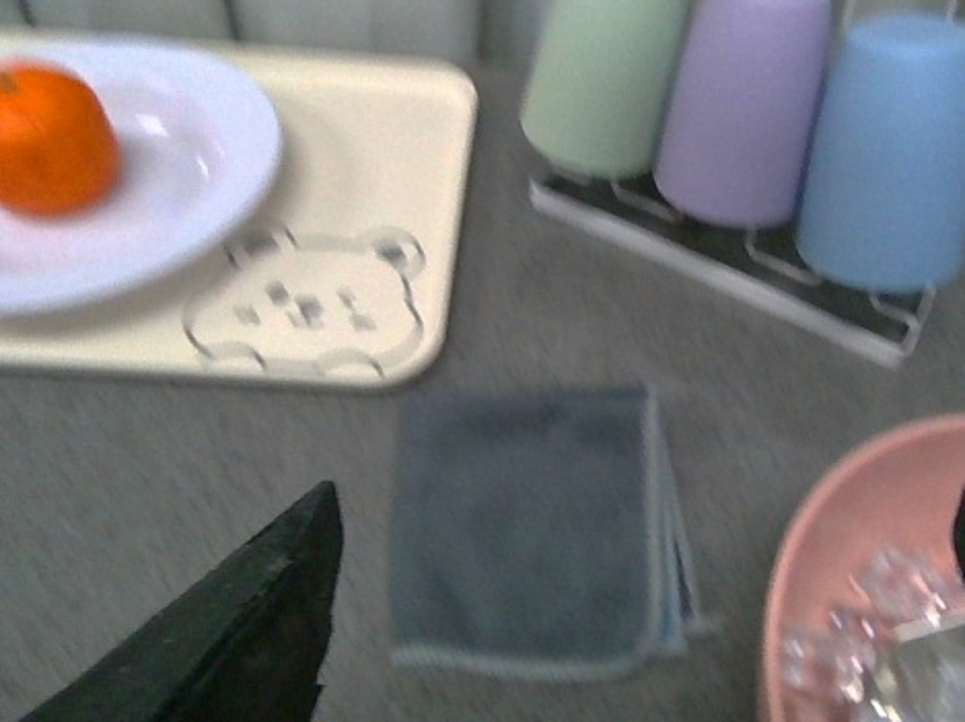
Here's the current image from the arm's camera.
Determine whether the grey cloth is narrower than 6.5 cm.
nope
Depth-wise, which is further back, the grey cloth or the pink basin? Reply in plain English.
The grey cloth is deeper.
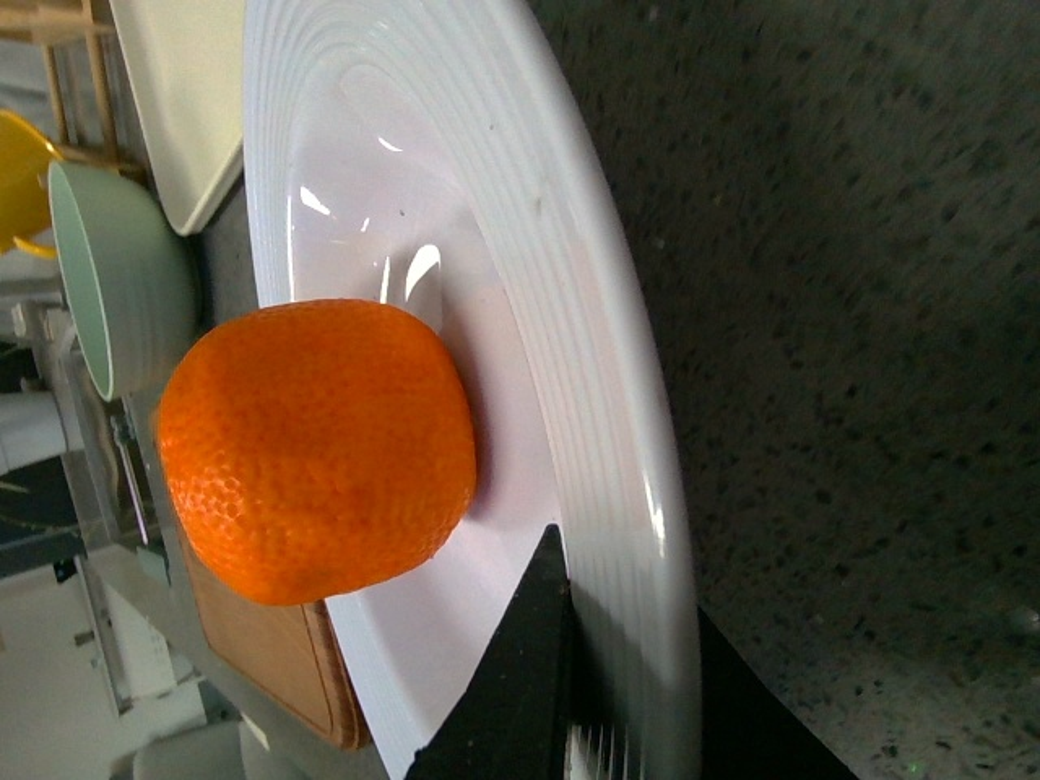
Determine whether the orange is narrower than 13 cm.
yep
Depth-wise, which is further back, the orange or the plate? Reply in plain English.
The orange is deeper.
